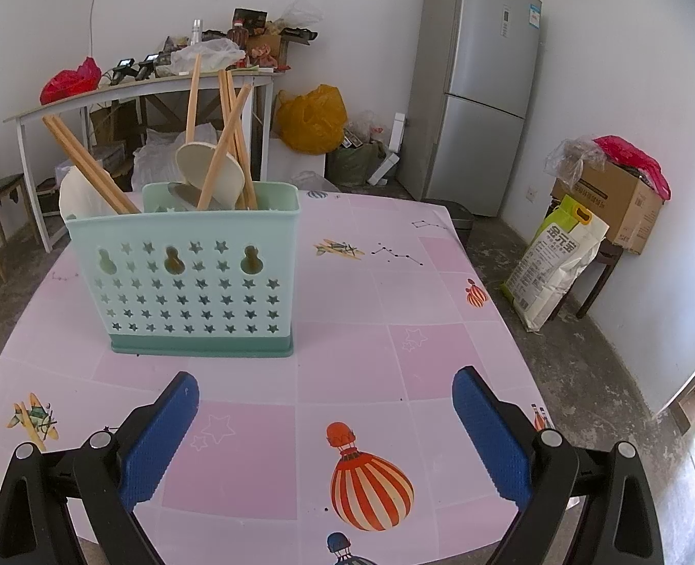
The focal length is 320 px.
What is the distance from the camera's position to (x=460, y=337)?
13.15 inches

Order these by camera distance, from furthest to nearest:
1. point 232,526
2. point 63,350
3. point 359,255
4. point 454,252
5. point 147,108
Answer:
point 147,108 → point 454,252 → point 359,255 → point 63,350 → point 232,526

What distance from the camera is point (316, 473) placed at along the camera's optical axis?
19.5 cm

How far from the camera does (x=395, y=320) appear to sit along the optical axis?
343mm

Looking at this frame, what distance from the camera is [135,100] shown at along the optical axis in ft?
4.862

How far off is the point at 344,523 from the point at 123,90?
121.5cm

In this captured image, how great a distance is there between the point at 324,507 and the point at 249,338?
155 millimetres

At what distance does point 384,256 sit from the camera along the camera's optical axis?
449 millimetres

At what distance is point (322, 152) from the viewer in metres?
1.706

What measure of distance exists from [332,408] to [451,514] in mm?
131

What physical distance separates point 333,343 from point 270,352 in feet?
0.205

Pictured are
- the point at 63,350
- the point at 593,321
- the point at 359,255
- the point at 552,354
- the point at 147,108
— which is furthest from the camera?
the point at 147,108

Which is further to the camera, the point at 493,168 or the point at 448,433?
the point at 493,168

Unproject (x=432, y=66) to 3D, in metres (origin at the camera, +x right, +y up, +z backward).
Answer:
(0.549, 1.316, -1.562)

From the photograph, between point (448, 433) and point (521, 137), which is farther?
point (521, 137)

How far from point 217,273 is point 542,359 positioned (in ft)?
3.824

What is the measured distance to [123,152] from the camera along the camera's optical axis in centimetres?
117.8

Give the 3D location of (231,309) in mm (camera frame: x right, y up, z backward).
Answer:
(-93, -22, -243)

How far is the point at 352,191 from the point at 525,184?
1.139m

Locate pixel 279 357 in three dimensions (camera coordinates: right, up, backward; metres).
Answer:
(-0.061, -0.069, -0.279)

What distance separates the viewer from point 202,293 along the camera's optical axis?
228 mm

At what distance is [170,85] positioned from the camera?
74.4cm

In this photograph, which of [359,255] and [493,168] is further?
[493,168]
